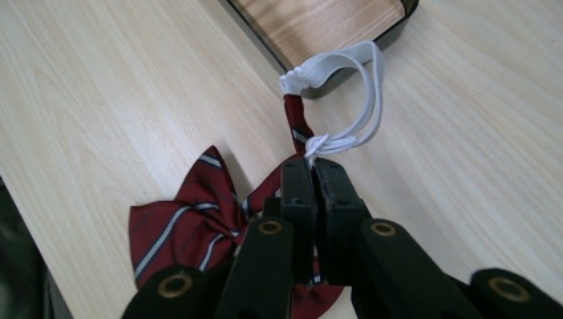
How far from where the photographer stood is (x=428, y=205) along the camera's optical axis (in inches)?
7.58

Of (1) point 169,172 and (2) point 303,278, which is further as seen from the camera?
(1) point 169,172

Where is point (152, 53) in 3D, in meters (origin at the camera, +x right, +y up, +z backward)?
(-0.103, 0.084, -0.230)

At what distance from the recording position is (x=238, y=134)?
0.702 feet

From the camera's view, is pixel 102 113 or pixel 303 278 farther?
pixel 102 113

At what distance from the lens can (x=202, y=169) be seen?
0.20 metres

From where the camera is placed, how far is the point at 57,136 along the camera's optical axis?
232 mm

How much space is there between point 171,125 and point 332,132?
0.12 m

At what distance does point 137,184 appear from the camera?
0.22 m

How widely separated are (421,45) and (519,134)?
0.290 ft

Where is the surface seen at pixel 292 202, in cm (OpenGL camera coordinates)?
(0.3, -1.2, -7.9)

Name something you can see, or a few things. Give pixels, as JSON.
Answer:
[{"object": "striped red bow tie", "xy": [193, 226]}]

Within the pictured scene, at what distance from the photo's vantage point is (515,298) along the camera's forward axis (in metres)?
0.05

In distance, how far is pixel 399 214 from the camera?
19.4cm

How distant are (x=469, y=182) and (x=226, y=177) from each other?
0.538ft

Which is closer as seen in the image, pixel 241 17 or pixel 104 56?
pixel 241 17

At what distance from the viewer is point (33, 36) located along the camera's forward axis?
9.71 inches

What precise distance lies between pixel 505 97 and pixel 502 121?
17mm
